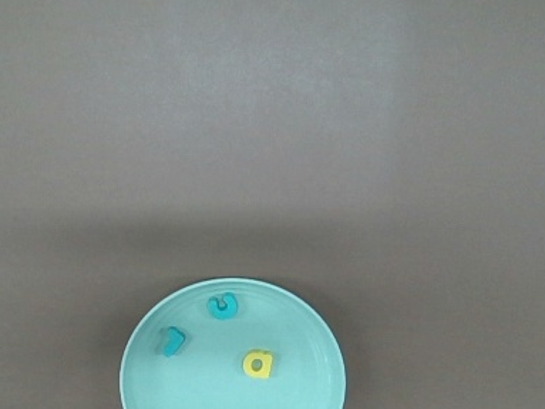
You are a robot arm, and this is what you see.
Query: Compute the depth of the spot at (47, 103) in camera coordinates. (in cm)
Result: Roughly 45.1 cm.
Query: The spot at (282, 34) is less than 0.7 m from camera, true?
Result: Yes.
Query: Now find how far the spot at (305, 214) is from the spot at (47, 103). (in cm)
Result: Best guess: 23.6 cm.
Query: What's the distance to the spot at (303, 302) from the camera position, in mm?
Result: About 463 mm from the camera.
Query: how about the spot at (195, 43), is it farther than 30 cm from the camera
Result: Yes.
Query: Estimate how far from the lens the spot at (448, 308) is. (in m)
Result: Roughly 0.501 m.
